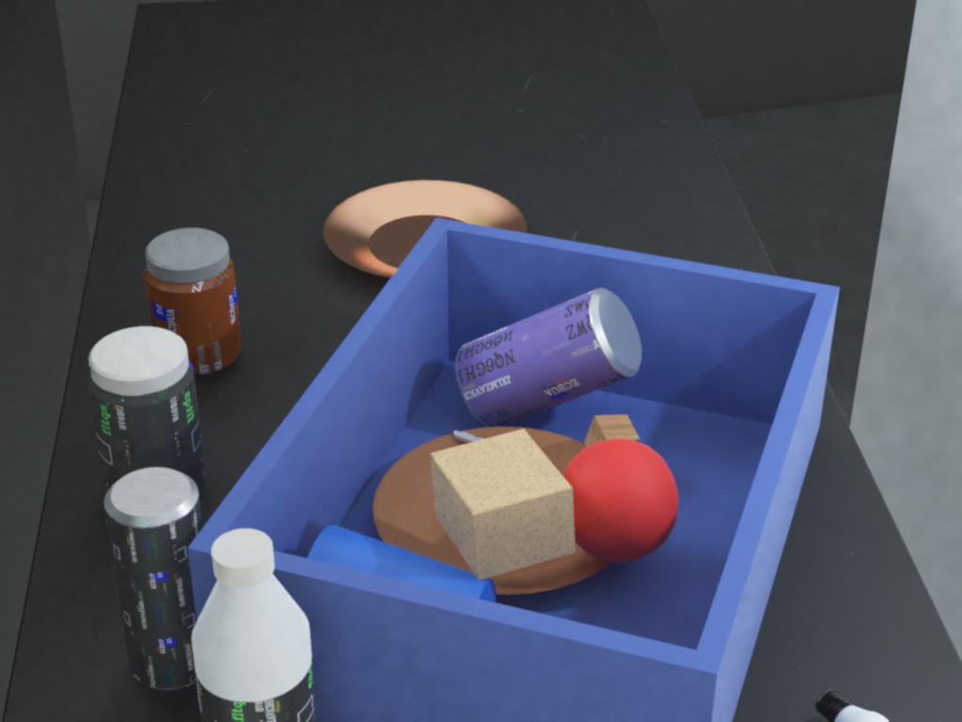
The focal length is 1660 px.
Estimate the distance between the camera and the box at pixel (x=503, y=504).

97.2cm

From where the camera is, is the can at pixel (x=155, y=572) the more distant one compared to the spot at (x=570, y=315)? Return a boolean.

false

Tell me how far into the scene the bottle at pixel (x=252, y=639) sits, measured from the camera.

82.6cm

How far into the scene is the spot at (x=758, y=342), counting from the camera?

118.9cm

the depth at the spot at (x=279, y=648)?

83.2cm

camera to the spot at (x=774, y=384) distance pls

120.4cm

